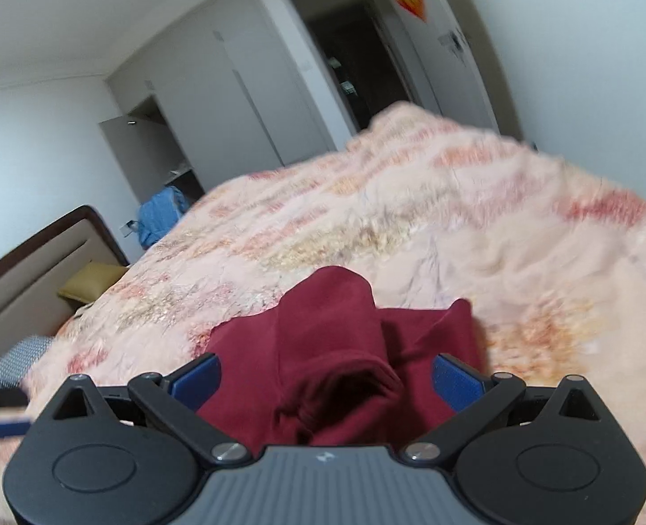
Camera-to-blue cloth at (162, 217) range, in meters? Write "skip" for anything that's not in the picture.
about 2.59 m
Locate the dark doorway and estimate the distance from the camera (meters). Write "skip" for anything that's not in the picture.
(354, 56), 3.64 m
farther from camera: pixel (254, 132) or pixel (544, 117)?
pixel (254, 132)
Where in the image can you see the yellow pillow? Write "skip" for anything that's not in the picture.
(91, 278)
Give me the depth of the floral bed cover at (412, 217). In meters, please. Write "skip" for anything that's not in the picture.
about 0.46 m
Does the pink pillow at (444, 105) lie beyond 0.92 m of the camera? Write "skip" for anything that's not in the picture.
skip
